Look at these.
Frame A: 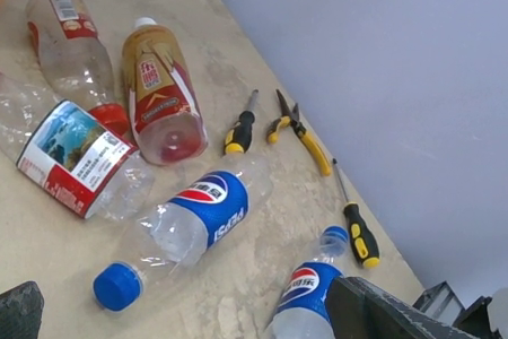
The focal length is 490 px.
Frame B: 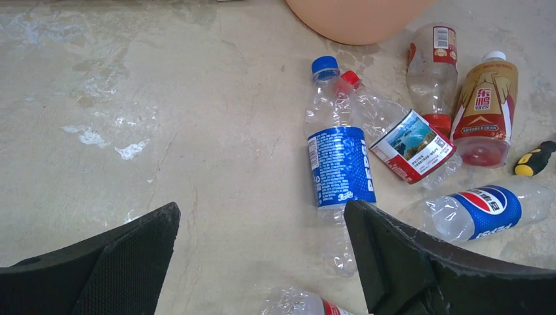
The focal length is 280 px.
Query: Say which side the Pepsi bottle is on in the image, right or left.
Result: Right.
